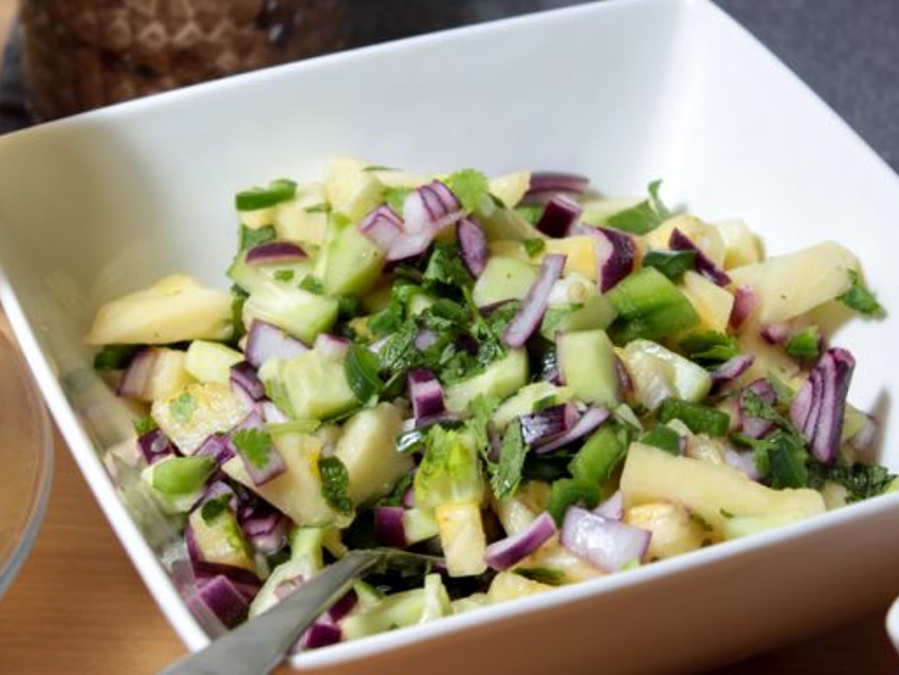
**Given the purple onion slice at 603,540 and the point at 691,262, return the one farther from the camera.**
The point at 691,262.

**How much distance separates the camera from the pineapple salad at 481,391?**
Approximately 551 mm.

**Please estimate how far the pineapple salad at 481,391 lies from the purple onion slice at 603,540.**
Approximately 60 mm.

